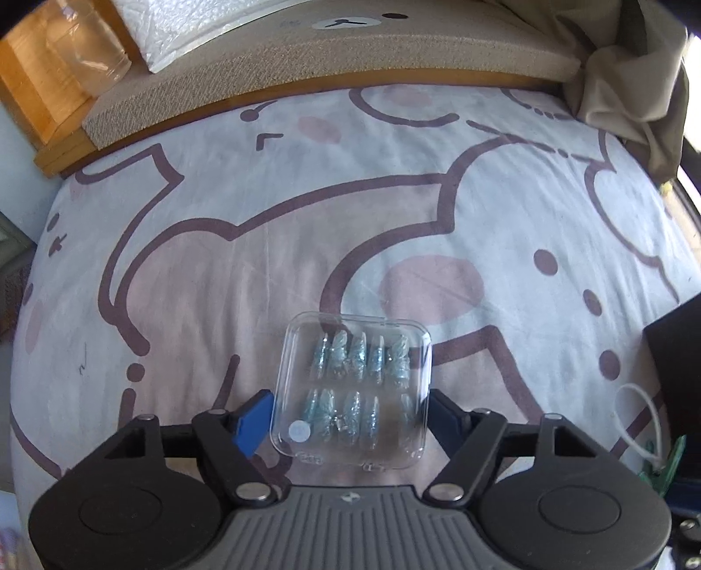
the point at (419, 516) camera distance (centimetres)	6
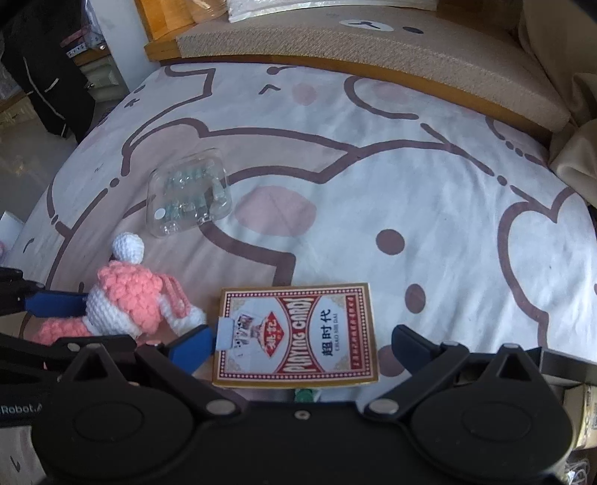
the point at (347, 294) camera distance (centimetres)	16
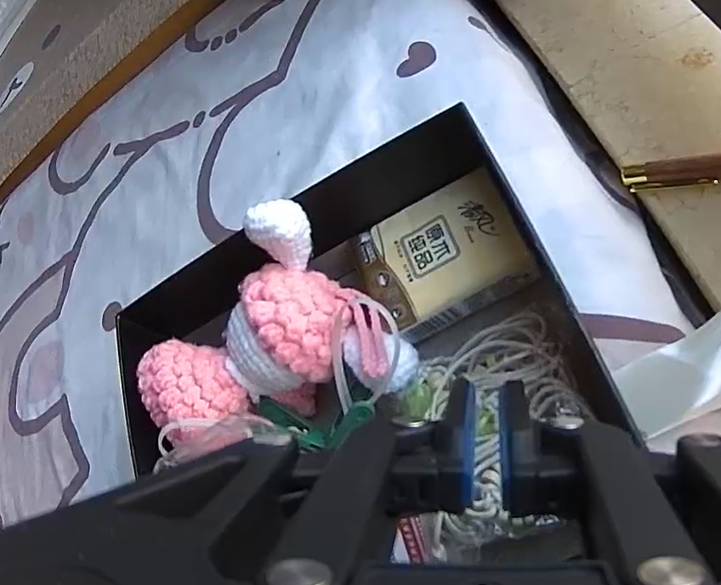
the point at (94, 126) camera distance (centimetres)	53
